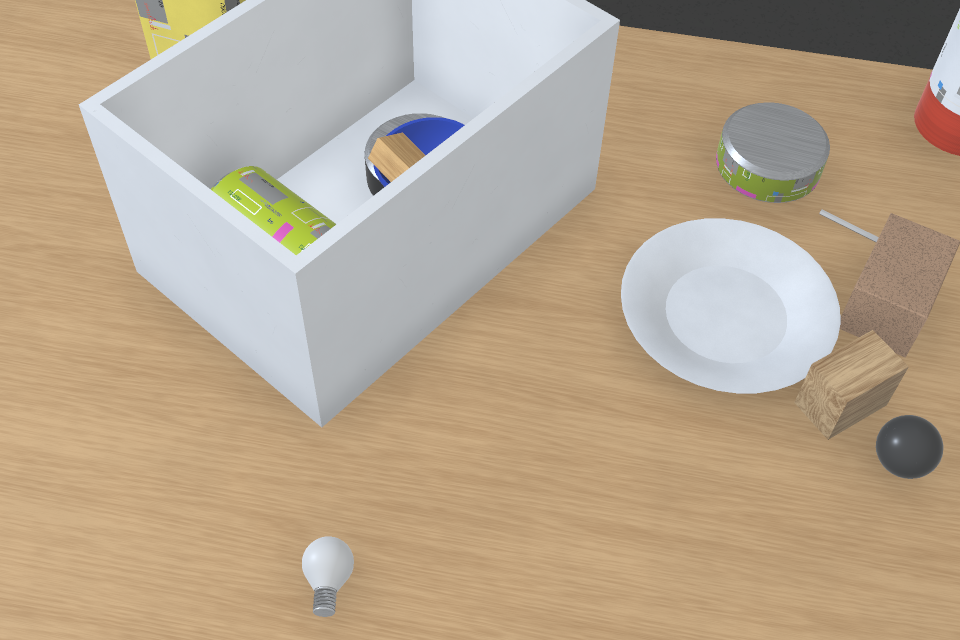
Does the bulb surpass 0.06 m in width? No.
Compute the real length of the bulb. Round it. 0.05 m.
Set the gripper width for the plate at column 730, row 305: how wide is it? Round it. 0.16 m.
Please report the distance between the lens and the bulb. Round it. 0.71 m.
